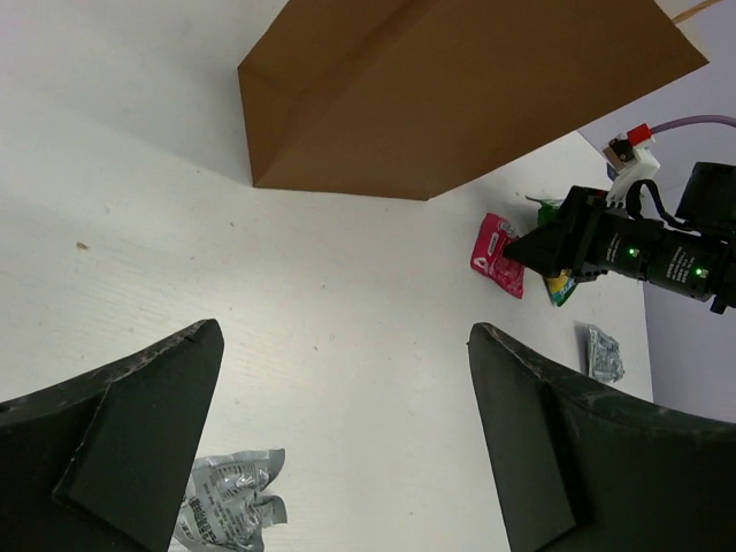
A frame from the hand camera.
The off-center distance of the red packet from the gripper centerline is 17.1 centimetres right.
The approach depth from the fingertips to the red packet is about 31.2 centimetres.
